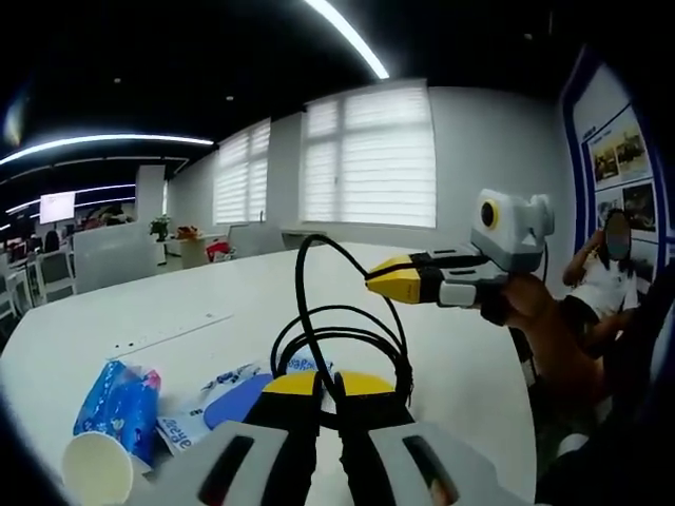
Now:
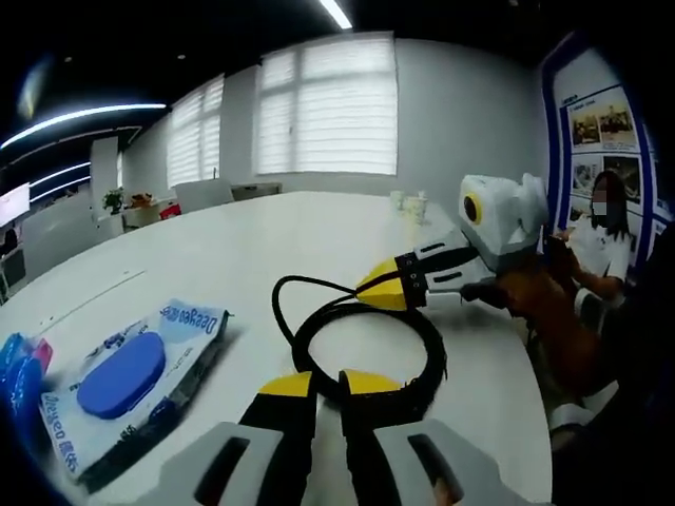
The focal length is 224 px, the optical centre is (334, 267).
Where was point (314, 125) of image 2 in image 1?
[357, 176]
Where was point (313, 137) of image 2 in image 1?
[357, 188]
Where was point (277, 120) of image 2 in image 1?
[322, 169]
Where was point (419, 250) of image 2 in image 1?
moved
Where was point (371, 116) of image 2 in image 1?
[411, 168]
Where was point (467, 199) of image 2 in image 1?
moved
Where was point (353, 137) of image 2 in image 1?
[395, 189]
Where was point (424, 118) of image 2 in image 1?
[460, 169]
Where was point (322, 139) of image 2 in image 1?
[365, 191]
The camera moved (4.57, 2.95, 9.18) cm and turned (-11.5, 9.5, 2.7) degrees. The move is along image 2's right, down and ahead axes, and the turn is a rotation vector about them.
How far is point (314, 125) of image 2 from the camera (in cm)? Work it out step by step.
Same point in image 1: (357, 176)
Lens distortion: too large to triangulate
Depth by eye ≈ 199.8 cm
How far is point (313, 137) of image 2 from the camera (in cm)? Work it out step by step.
Same point in image 1: (357, 188)
Lens distortion: too large to triangulate
Depth by eye ≈ 203.7 cm
